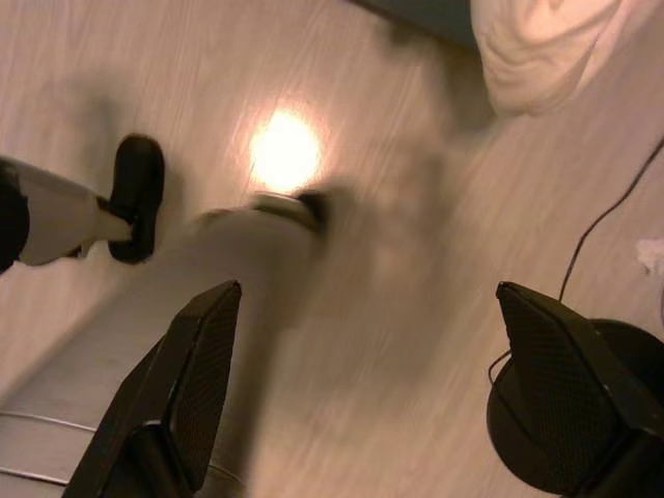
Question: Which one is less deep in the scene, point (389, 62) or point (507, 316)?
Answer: Point (507, 316)

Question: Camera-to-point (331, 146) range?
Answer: 59.8 cm

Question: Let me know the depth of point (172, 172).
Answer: 60.7 cm

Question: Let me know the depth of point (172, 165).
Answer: 60.6 cm

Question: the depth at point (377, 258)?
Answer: 63.4 cm

